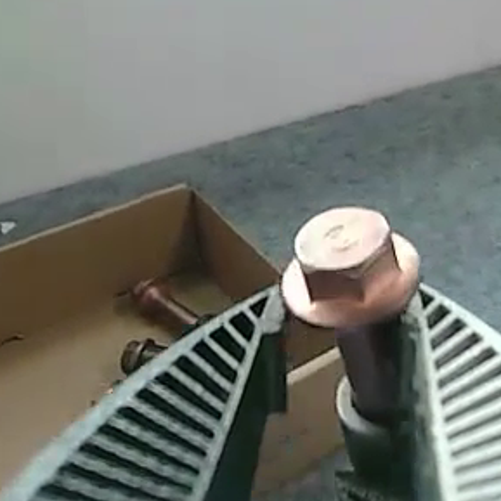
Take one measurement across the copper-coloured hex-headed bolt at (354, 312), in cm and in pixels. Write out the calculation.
Actual size ≈ 1.7 cm
Endpoints: (285, 301), (397, 319)
Size in the image = √((397 - 285)² + (319 - 301)²) = 113 px
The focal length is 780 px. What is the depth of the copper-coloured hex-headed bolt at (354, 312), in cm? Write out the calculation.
Depth = focal length × actual size / size in the image = 780 × 1.7 / 113 = 11.7 cm
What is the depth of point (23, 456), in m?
0.325
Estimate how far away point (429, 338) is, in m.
0.106
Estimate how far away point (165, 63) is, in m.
0.506
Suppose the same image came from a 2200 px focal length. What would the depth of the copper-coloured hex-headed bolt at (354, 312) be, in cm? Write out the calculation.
Depth = focal length × actual size / size in the image = 2200 × 1.7 / 113 = 33.1 cm
